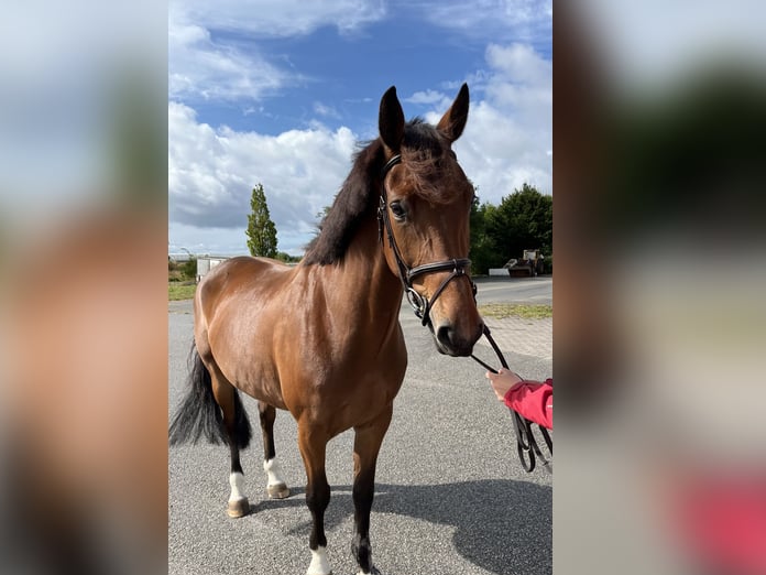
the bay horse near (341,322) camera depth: 230 centimetres.
